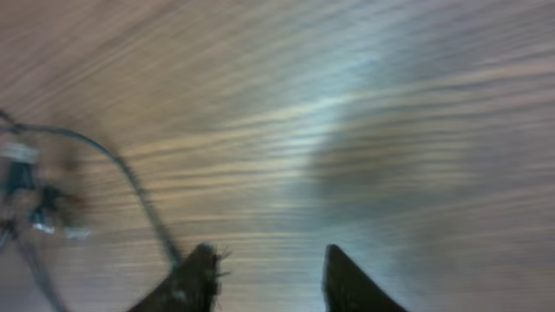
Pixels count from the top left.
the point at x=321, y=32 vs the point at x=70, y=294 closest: the point at x=321, y=32
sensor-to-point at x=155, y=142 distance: 23 cm
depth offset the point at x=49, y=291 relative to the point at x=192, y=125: 7 cm
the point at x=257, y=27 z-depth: 20 cm
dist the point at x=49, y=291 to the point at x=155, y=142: 22 cm
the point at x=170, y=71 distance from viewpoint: 22 cm
